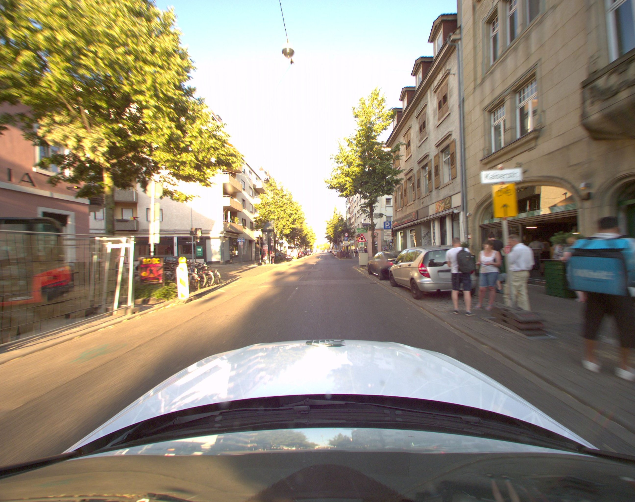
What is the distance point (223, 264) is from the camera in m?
28.6

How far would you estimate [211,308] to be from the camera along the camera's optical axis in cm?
675

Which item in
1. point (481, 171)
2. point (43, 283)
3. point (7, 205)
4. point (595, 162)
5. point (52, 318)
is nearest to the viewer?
point (481, 171)

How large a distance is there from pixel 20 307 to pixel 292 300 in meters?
6.08

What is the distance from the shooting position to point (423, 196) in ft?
55.2

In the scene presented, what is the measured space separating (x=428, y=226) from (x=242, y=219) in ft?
88.2

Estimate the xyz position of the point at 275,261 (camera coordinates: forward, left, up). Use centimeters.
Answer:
(3346, 647, -164)

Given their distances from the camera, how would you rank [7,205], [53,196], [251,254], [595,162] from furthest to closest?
[251,254] → [53,196] → [7,205] → [595,162]

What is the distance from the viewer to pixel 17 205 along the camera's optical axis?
374 inches

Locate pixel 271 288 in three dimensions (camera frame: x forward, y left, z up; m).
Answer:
(9.97, 2.14, -1.61)

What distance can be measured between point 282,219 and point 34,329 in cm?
2847

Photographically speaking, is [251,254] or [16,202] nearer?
[16,202]

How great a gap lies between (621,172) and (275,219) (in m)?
31.7

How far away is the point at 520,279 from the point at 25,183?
17.4 m

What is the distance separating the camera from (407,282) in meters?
8.10

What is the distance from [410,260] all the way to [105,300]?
958 cm

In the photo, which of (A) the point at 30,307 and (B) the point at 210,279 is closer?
(A) the point at 30,307

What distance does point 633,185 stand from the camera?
19.9 ft

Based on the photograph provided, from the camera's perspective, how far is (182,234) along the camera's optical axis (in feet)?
88.0

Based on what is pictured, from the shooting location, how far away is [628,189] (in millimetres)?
6166

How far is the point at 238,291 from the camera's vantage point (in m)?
9.83

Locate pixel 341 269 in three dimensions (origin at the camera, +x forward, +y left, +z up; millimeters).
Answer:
(19212, -1554, -1582)

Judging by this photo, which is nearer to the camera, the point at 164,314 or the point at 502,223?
the point at 164,314
